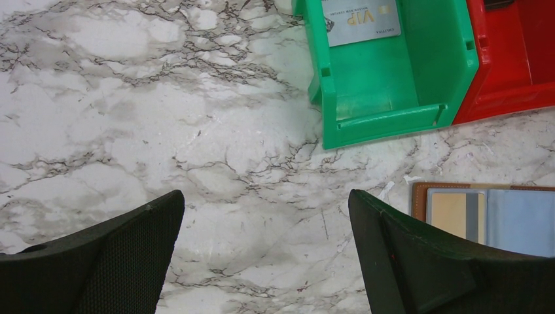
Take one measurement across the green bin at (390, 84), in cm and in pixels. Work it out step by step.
Physical size ≈ 12.3 cm
Opposite edges: (314, 73), (473, 44)
Size in pixels = √((473 − 314)² + (73 − 44)²) = 162 px
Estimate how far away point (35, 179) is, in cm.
28.5
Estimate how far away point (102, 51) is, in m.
0.288
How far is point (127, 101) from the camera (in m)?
0.288
